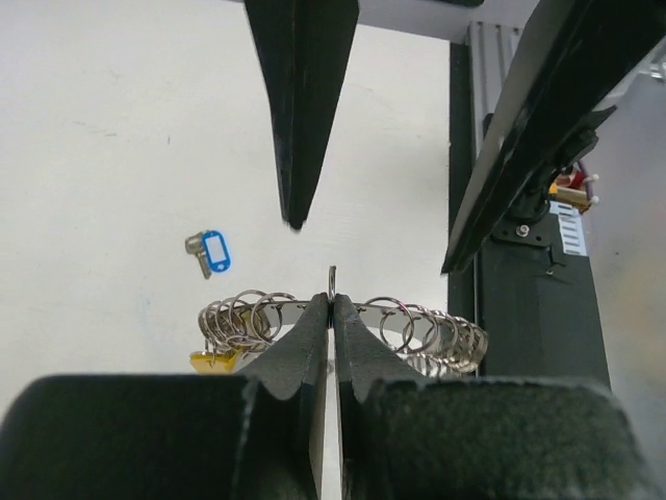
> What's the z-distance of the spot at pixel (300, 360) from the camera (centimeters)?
8.7
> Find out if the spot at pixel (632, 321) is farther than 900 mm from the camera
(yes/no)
No.
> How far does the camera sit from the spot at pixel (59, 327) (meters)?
0.381
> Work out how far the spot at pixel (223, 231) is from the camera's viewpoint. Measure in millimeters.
443
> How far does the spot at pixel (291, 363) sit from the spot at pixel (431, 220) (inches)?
16.4
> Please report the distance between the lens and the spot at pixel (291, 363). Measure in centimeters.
8.6
